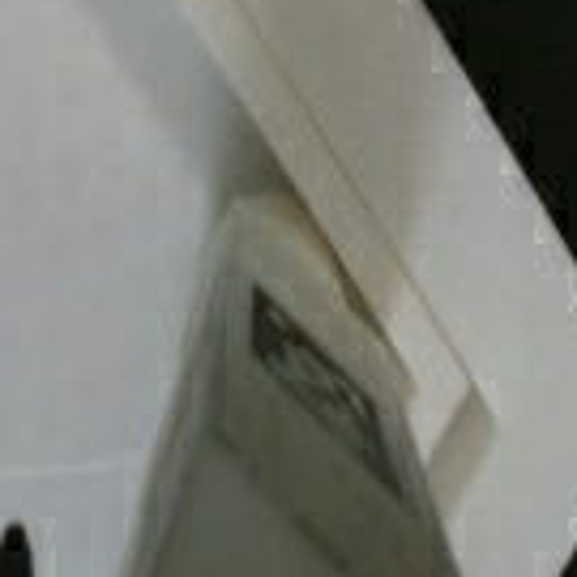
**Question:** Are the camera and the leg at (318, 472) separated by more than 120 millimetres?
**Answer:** Nope

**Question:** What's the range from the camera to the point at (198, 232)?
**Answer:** 14.0 centimetres.

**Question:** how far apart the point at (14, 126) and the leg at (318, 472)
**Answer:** I get 9.6 centimetres.

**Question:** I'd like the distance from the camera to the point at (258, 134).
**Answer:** Depth: 13.7 centimetres.

